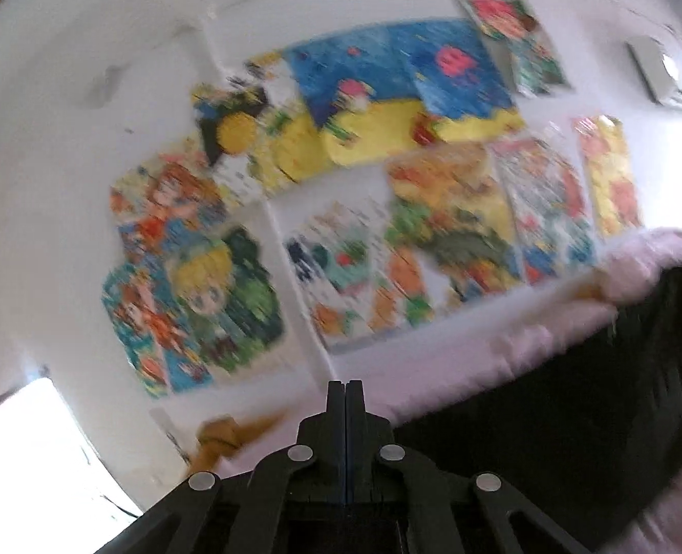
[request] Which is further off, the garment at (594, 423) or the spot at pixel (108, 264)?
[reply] Checking the garment at (594, 423) against the spot at pixel (108, 264), the farther from the camera turns out to be the spot at pixel (108, 264).
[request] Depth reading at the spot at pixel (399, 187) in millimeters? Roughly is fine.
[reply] The spot at pixel (399, 187) is at a depth of 664 mm.
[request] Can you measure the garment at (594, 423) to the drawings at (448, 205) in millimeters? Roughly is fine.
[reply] The Euclidean distance from the garment at (594, 423) to the drawings at (448, 205) measures 539 mm.
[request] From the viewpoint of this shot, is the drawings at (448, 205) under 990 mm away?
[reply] Yes
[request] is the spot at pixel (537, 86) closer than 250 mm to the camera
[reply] No
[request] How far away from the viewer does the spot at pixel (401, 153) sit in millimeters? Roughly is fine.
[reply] Along the camera's viewing axis, the spot at pixel (401, 153) is 648 mm out.
